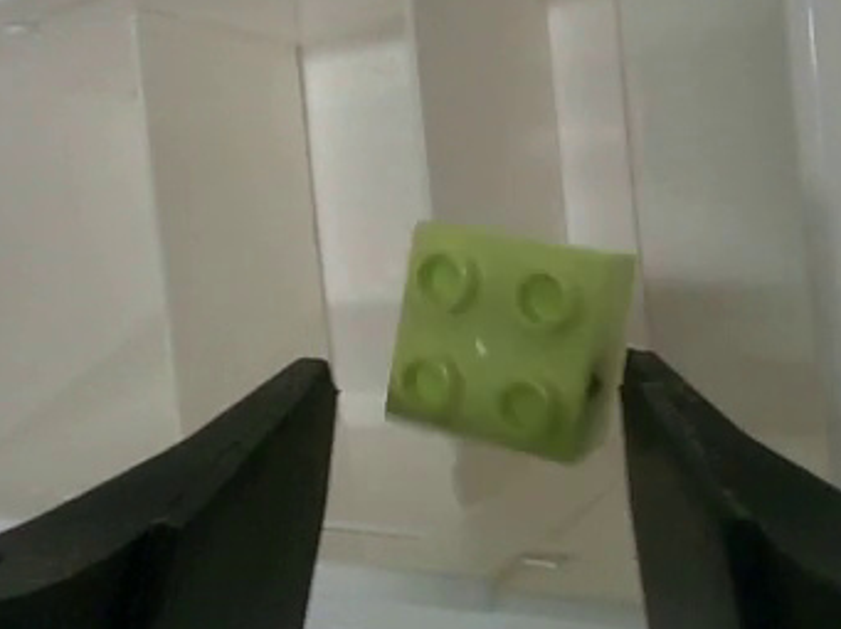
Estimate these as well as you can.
Measure the gap from the fingertips to the green square @ (509, 356). Answer: Approx. 0.010 metres.
